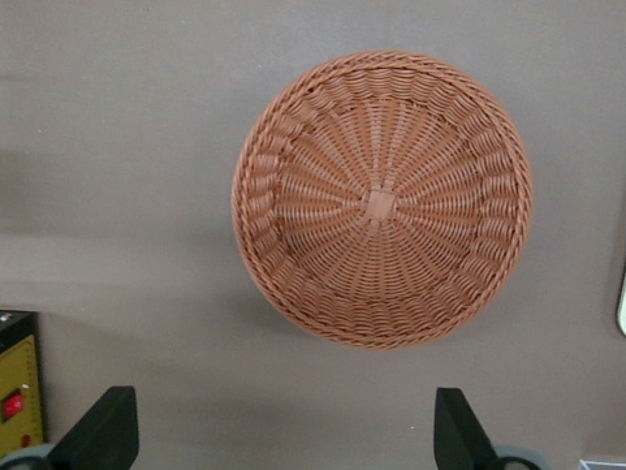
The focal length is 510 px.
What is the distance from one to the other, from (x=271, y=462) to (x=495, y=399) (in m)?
0.280

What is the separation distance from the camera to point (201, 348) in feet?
1.947

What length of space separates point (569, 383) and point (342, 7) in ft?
1.606

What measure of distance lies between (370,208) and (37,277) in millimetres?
389

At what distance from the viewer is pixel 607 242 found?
21.34 inches

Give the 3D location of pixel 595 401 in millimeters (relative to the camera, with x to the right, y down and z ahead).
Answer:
(331, 195, 579)

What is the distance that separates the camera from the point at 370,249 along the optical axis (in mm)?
545

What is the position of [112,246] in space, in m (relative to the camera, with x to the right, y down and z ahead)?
(-0.226, 0.013, 0.575)

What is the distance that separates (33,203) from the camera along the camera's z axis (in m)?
0.570

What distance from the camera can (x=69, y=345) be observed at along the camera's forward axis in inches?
23.70

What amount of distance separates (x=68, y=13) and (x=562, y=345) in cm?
64.9

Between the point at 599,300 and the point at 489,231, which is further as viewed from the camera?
the point at 599,300

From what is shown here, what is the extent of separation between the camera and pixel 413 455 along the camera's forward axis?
23.83 inches

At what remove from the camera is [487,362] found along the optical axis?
577 millimetres

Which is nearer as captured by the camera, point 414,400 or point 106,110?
point 106,110

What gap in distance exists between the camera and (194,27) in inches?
20.60

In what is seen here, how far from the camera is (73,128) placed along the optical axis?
551 millimetres

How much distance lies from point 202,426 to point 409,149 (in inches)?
16.04

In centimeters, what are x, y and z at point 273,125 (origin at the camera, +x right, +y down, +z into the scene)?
(-3.7, -10.6, 48.9)

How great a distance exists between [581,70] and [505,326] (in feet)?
0.934

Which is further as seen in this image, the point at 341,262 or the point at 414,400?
the point at 414,400
